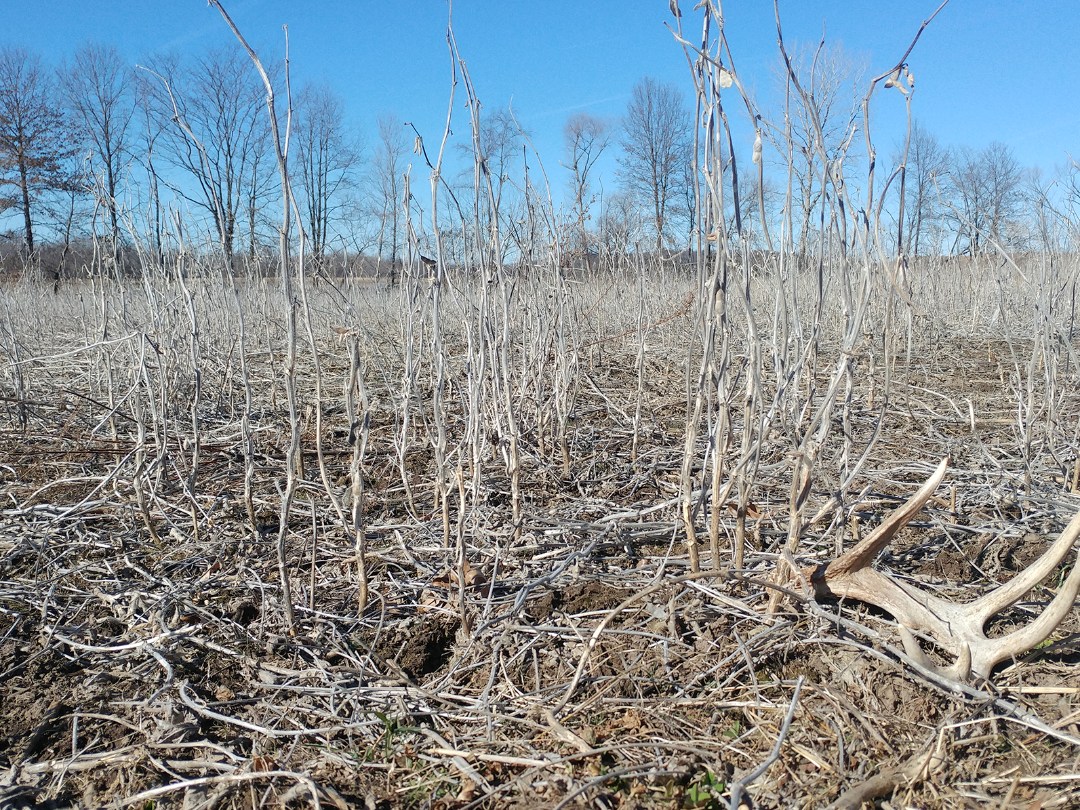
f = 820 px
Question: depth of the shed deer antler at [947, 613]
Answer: 109.3 cm

